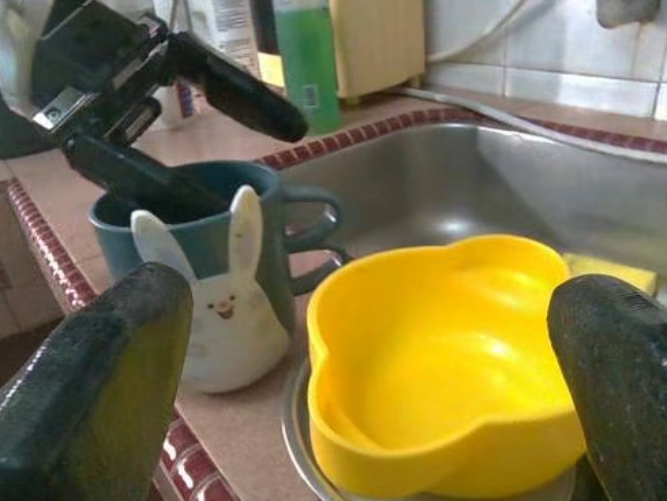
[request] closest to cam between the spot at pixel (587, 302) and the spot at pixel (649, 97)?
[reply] The spot at pixel (587, 302).
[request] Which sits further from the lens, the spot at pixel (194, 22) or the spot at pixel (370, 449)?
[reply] The spot at pixel (194, 22).
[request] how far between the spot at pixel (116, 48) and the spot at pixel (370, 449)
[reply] Around 19.3 cm.
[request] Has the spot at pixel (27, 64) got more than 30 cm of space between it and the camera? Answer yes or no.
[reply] No.
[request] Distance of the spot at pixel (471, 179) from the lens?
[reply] Around 67.8 cm.
